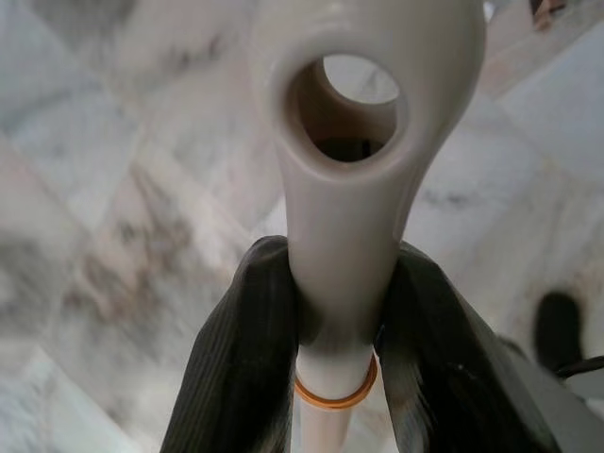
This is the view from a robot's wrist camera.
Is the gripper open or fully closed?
The gripper is partly open, with its fingers on either side of a handle.

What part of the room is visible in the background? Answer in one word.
Floor

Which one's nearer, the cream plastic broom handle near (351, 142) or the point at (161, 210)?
The cream plastic broom handle near (351, 142).

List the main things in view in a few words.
Cream handle with a hole, orange ring, black gripper fingers, marble-patterned tiles

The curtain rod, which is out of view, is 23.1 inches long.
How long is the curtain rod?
The curtain rod is 23.1 inches long.

